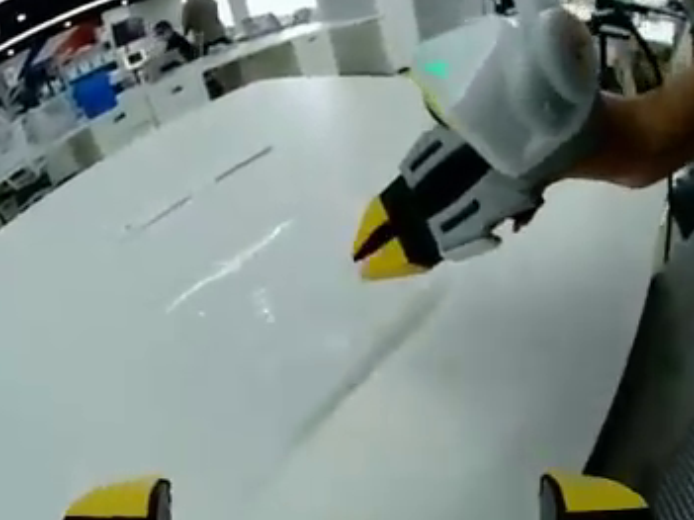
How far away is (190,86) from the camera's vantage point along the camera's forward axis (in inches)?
96.78

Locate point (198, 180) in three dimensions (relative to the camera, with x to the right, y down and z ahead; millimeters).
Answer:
(-238, -130, 642)

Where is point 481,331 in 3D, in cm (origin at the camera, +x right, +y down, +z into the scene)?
(9.6, 5.0, 28.7)

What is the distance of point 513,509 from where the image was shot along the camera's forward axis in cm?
18.0

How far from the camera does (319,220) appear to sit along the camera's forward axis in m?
0.46

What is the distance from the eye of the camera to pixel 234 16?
18.428 feet

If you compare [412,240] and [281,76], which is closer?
[412,240]

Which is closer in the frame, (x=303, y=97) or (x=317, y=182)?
(x=317, y=182)

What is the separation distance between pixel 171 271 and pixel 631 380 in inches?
17.52

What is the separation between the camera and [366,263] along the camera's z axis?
0.956ft

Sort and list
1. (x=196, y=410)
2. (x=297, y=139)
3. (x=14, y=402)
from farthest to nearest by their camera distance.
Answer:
(x=297, y=139) → (x=14, y=402) → (x=196, y=410)

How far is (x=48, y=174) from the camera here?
3598 millimetres

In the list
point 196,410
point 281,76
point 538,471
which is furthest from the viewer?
point 281,76

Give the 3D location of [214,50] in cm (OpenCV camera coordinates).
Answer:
(-124.7, -200.5, 350.2)

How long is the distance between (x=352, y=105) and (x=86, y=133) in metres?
2.10

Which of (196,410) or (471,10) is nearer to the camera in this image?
(196,410)

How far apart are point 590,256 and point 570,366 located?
0.13 metres

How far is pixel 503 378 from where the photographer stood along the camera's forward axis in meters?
0.25

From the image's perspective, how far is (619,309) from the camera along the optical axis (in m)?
0.27

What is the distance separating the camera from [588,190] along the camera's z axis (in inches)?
16.13

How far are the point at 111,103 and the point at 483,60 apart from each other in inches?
104.19

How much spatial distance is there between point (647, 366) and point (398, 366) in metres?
0.18

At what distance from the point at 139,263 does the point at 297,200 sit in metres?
0.21
